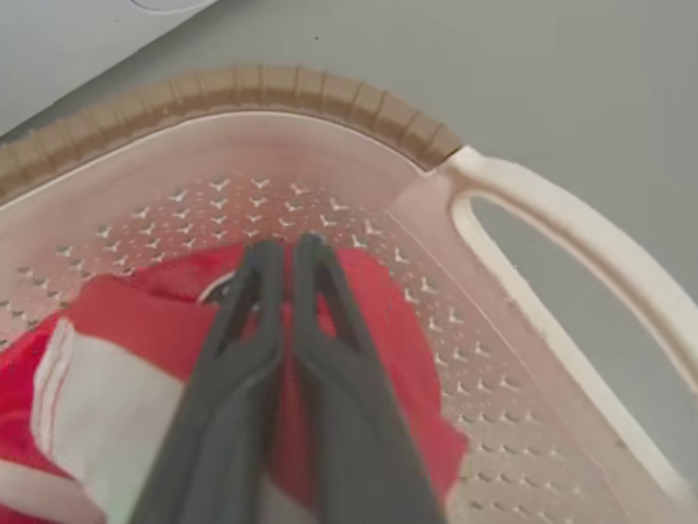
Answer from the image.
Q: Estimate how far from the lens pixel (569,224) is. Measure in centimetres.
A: approx. 16.3 centimetres
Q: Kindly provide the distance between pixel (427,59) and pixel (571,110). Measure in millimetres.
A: approx. 83 millimetres
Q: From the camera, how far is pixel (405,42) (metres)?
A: approx. 0.344 metres
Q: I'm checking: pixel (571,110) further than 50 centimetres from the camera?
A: no
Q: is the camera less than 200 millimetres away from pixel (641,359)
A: no
